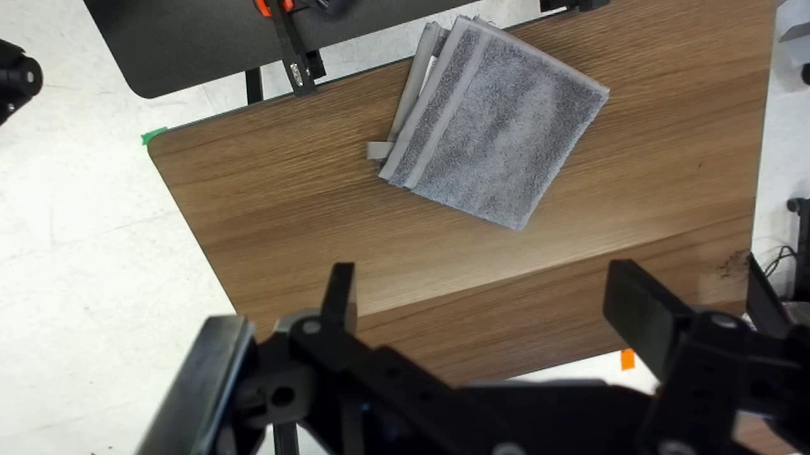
Question: What's the grey towel at column 507, row 106's width?
Options: 28 centimeters | 47 centimeters | 17 centimeters
Answer: 17 centimeters

Question: What distance separates the grey towel at column 507, row 106 from the camera?
Options: 193 centimeters | 46 centimeters | 94 centimeters
Answer: 46 centimeters

